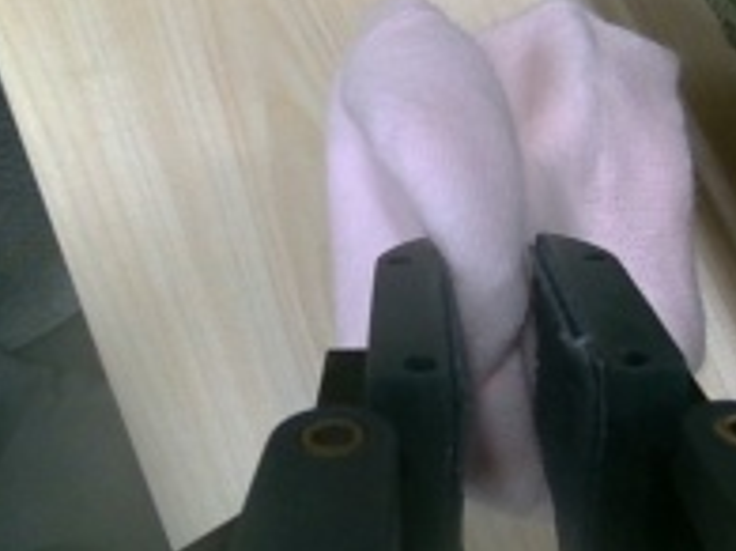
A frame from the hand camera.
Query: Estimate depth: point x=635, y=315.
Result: 0.082 metres
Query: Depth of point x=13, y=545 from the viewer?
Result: 0.333 metres
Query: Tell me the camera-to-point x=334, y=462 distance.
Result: 0.066 metres
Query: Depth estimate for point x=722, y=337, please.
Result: 0.175 metres
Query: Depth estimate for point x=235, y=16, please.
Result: 0.211 metres
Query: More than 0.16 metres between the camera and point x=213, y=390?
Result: yes
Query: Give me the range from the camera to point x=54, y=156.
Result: 0.226 metres
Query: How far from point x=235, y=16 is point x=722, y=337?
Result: 0.142 metres
